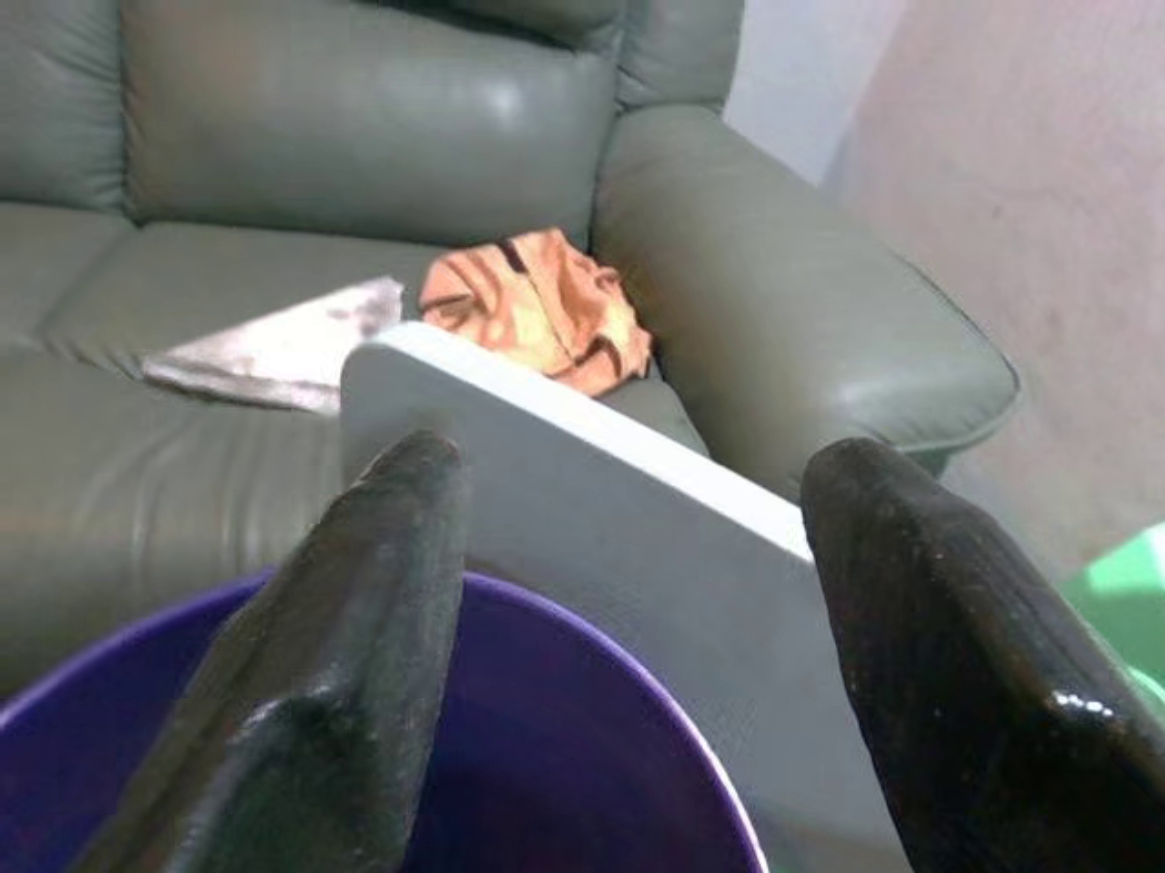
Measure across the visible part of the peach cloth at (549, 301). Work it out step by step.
Actual span ≈ 23.5 cm
Edge pixels: (446, 255), (649, 346)
Span in the image = √((649 − 446)² + (346 − 255)²) = 222 px
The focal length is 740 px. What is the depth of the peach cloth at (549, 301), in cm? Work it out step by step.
Distance = focal length × actual span ÷ span in the image = 740 × 23.5 ÷ 222 = 78.3 cm
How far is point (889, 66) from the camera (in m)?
1.226
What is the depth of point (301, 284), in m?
0.771
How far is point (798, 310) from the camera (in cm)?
66.6
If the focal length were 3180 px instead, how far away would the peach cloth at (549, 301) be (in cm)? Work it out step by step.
Distance = focal length × actual span ÷ span in the image = 3180 × 23.5 ÷ 222 = 336.6 cm
